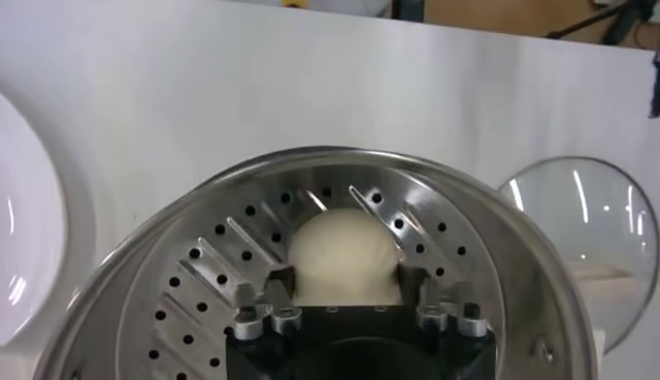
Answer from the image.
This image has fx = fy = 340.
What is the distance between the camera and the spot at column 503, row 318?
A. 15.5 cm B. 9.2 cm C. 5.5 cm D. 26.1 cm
D
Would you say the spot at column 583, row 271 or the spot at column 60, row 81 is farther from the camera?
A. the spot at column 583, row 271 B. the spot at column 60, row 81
A
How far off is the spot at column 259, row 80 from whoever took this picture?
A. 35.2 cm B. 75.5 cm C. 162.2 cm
A
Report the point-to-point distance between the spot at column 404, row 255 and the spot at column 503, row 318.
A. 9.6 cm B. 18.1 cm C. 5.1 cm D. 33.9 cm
A
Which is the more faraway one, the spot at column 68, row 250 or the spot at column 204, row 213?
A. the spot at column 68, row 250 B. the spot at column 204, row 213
A
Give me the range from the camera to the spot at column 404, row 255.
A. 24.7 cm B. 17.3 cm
A
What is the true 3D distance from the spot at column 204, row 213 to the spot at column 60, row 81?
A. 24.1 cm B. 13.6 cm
A
